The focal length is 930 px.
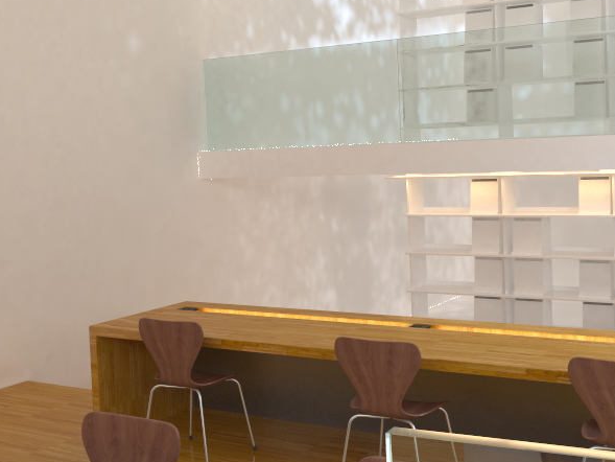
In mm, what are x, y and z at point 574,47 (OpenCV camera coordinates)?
(1761, -1205, 5994)

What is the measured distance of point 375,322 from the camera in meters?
4.59

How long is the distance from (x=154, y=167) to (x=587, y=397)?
464 cm

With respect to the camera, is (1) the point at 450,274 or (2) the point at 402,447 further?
(1) the point at 450,274

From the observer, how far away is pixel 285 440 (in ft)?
15.6

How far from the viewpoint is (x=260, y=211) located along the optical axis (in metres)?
8.43

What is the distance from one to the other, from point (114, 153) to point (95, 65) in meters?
0.66

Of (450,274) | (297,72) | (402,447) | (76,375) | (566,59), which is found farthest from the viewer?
(450,274)

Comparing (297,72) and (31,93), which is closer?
(31,93)

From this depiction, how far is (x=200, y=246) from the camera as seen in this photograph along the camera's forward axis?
7.74m

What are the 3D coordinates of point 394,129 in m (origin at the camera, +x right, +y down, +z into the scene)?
(0.64, -0.75, 6.78)

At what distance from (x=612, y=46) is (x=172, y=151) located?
11.4 ft

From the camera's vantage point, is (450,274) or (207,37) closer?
(207,37)

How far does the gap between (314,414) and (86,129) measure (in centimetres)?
288

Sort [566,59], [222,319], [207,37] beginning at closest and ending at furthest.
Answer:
[222,319]
[566,59]
[207,37]

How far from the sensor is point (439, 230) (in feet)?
38.2

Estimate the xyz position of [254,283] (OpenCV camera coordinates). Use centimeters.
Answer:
(-48, 47, 837)

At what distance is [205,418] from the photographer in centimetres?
519

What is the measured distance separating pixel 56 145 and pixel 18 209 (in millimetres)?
544

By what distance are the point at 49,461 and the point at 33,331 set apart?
6.05 ft

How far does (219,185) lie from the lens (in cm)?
793

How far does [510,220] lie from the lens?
25.2ft

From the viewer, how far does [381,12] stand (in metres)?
10.3
